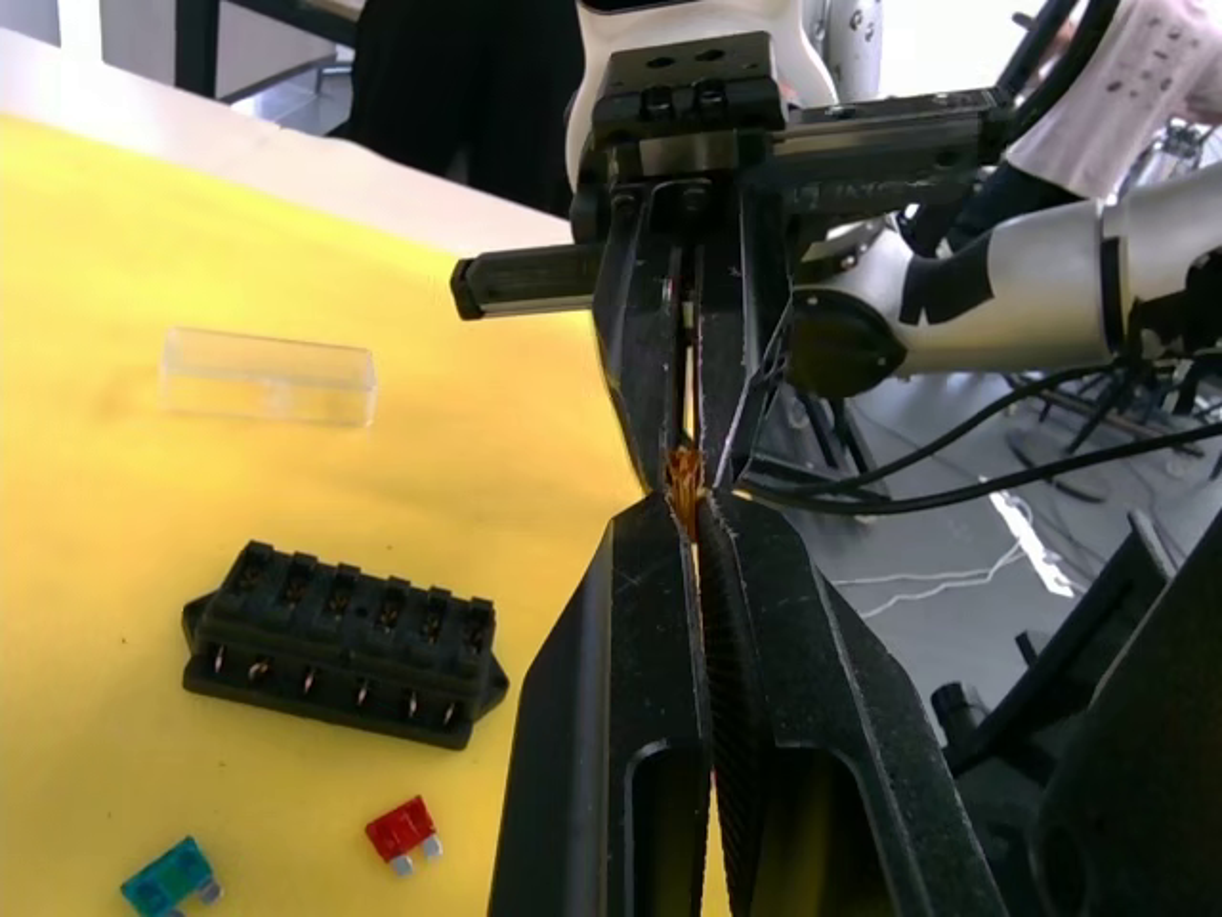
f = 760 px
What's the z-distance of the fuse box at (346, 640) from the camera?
Approximately 9.2 inches.
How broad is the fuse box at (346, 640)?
Probably around 1.9 inches.
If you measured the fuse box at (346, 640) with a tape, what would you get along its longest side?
Around 4.3 inches long.
